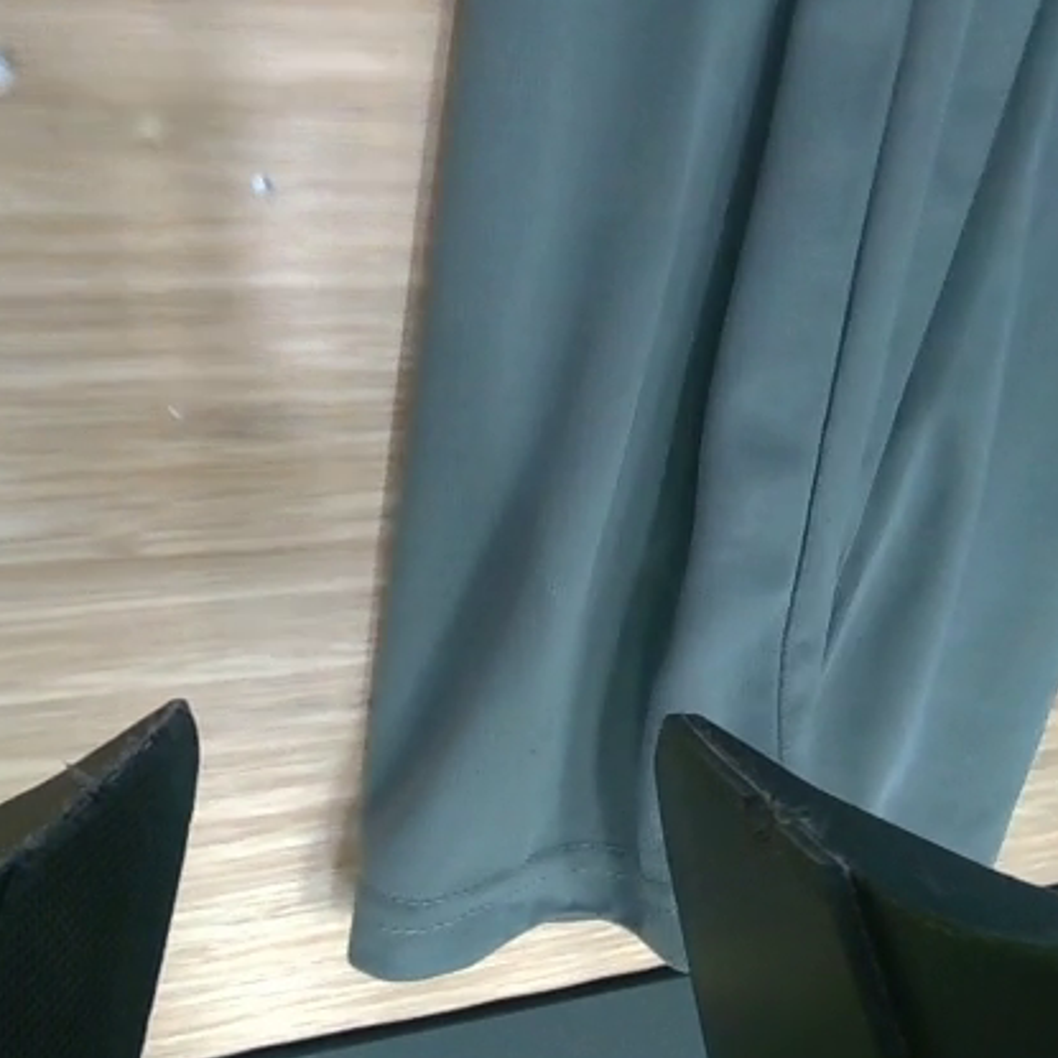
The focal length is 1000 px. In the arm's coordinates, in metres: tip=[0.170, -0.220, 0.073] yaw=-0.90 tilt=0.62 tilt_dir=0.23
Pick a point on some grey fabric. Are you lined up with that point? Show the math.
Grey fabric: at (829, 294)
Spot straight below the gripper: (342, 599)
Gap right in the image ~ 0.101 m
Gap up in the image ~ 0.061 m
Image right, in the arm's axes = (cos(yaw), sin(yaw)) = (cos(-0.90), sin(-0.90)) = (0.622, -0.783)
Image up, in the arm's axes = (-sin(yaw), cos(yaw)) = (0.783, 0.622)
Move = gap right * image right + gap up * image up = 0.101 * (0.622, -0.783) + 0.061 * (0.783, 0.622) = (0.111, -0.041) m
New position = tip + move = (0.170, -0.220) + (0.111, -0.041) = (0.281, -0.261) m
Distance to move = sqrt(0.111**2 + (-0.041)**2) = 0.118 m
Lined up (within 0.02 m)? 0.118 >= 0.02, so no
